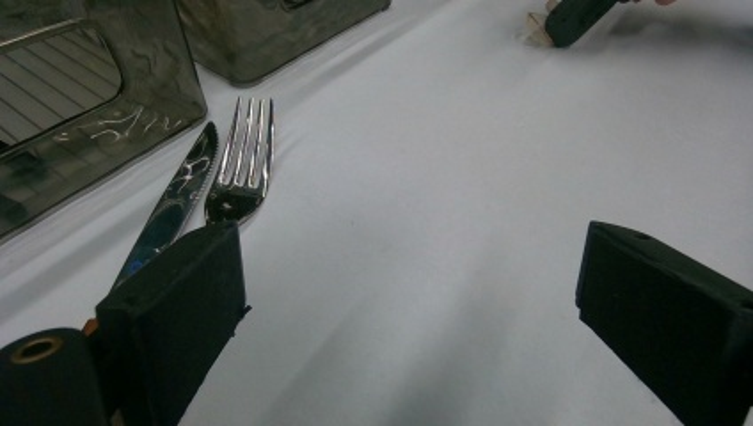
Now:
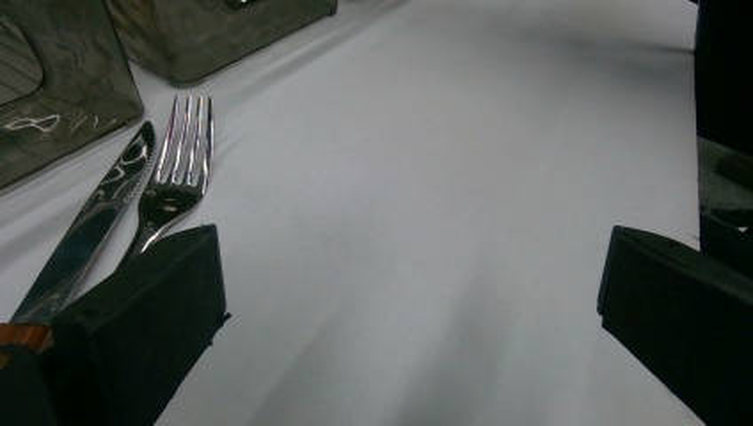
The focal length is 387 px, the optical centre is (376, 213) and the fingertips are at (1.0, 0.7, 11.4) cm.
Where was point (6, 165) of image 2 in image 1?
[87, 166]
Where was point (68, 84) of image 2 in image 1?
[142, 87]
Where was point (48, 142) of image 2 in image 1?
[124, 144]
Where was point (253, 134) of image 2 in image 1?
[310, 135]
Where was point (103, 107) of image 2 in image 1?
[172, 108]
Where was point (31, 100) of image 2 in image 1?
[111, 104]
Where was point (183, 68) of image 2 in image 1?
[243, 67]
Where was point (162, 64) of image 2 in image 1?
[223, 64]
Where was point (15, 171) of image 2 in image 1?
[95, 171]
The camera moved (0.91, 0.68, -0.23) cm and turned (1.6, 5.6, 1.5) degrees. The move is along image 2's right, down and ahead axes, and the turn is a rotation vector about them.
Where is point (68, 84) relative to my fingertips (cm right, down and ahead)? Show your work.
Same point in image 1: (142, 87)
Lens distortion: small
Corrected for the turn = (142, 87) rotated by (-1.6, -5.6, -1.5) degrees = (86, 98)
Parallax in x = 86 - 68 = 18 px
Pixels from centre = 86 - 376 = -290 px
Depth = (focal length * move right - pixels from centre * move ahead) / parallax = (387 * 0.91 - (-290) * (-0.23)) / 18 = (352.17 - 66.7) / 18 = 285.47 / 18 = 15.9 cm
Right of the camera = (x - centre x) * depth / focal length = (68 - 376) * 15.9 / 387 = -12.7 cm
Down from the camera = (y - centre y) * depth / focal length = (84 - 213) * 15.9 / 387 = -5.3 cm
Offset = (right, down, depth) - fingertips = (-12.7, -5.3, 15.9) - (1.0, 0.7, 11.4) = (-13.7, -6.0, 4.5) cm
If I closed now, would that point be between the fingertips? no
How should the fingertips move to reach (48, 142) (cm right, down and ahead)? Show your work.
Same point in image 1: (124, 144)
Lens distortion: small
Corrected for the turn = (124, 144) rotated by (-1.6, -5.6, -1.5) degrees = (66, 158)
Parallax in x = 66 - 48 = 18 px
Pixels from centre = 66 - 376 = -310 px
Depth = (focal length * move right - pixels from centre * move ahead) / parallax = (387 * 0.91 - (-310) * (-0.23)) / 18 = (352.17 - 71.3) / 18 = 280.87 / 18 = 15.6 cm
Right of the camera ~ -13.4 cm
Down from the camera ~ -2.9 cm
Offset = (right, down, depth) - fingertips = (-13.4, -2.9, 15.6) - (1.0, 0.7, 11.4) = (-14.4, -3.6, 4.2) cm
If I closed now, would that point be between the fingertips? no
